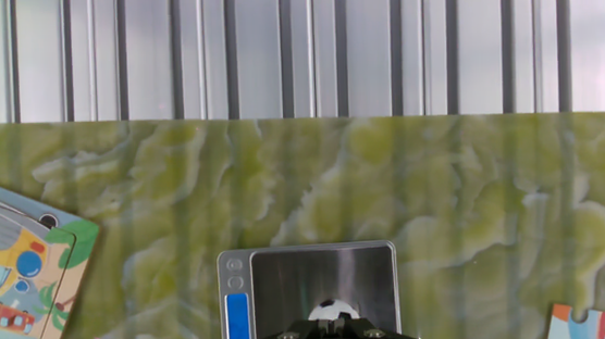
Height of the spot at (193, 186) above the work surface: 0.0in
